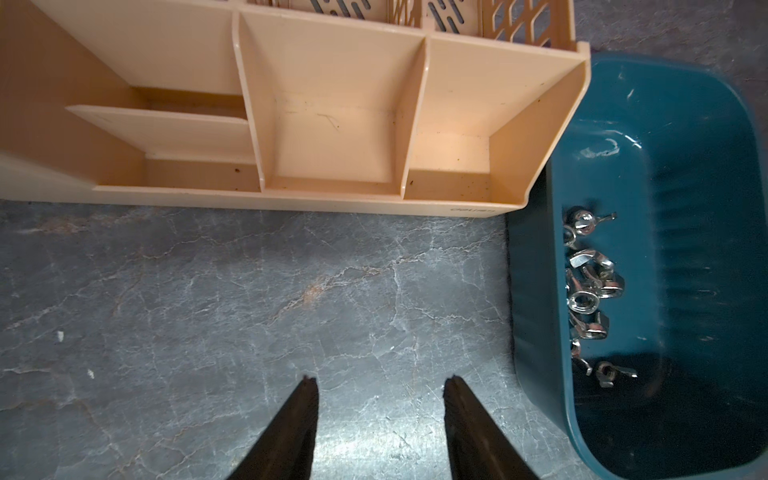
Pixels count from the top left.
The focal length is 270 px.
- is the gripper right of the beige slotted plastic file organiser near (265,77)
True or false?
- True.
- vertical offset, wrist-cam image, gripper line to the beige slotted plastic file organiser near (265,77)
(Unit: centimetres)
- Roughly 9.5 cm up.
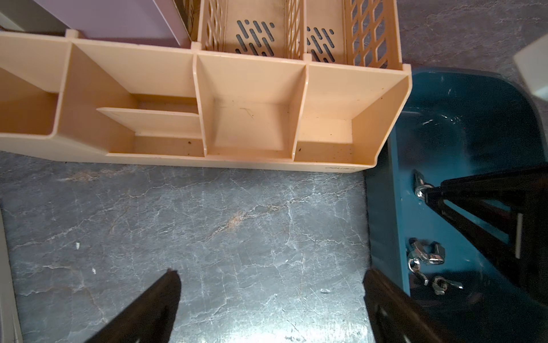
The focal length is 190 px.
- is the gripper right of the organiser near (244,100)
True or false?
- True.
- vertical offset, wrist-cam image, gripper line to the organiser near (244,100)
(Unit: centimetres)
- Roughly 5.9 cm up.
